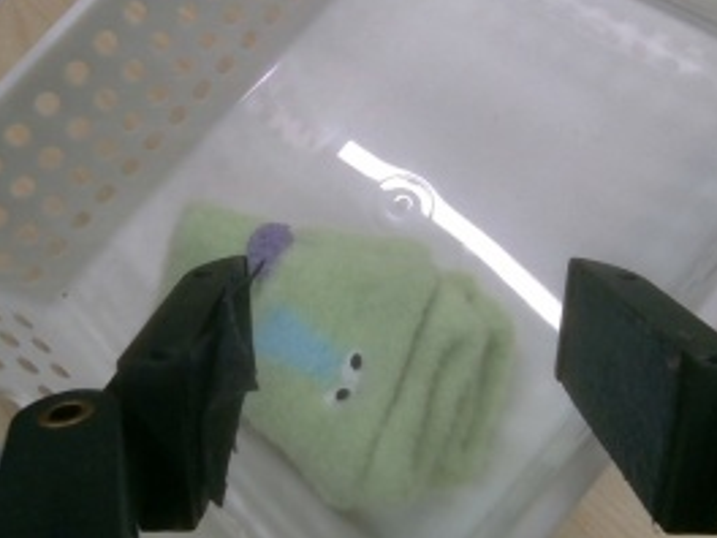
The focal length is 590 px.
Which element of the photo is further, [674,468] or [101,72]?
[101,72]

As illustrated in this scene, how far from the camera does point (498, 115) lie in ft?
0.789

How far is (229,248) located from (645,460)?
152mm

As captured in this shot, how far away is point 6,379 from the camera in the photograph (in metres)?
0.199

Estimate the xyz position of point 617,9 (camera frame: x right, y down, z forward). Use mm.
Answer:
(107, -107, 241)

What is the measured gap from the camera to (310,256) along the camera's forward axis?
192 mm

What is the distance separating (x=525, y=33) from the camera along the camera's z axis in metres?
0.248

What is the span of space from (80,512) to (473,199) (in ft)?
0.652

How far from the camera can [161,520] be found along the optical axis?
0.071 meters

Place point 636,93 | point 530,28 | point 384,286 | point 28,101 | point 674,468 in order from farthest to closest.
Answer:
point 530,28, point 636,93, point 28,101, point 384,286, point 674,468

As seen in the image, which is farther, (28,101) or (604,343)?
(28,101)

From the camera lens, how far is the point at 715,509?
0.074 meters

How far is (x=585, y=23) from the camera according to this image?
24.3cm

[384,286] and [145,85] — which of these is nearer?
[384,286]

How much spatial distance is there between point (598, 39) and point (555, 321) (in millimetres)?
119

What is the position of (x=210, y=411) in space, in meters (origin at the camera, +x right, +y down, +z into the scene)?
(-0.019, 0.018, 0.077)

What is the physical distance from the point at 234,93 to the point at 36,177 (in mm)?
94

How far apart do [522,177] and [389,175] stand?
5.3 centimetres

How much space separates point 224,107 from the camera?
10.72 inches

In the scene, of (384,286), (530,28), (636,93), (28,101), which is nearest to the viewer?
(384,286)

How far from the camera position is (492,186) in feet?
0.761

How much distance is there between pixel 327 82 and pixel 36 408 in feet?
0.735

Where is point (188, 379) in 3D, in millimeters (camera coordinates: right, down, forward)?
(-20, 13, 69)
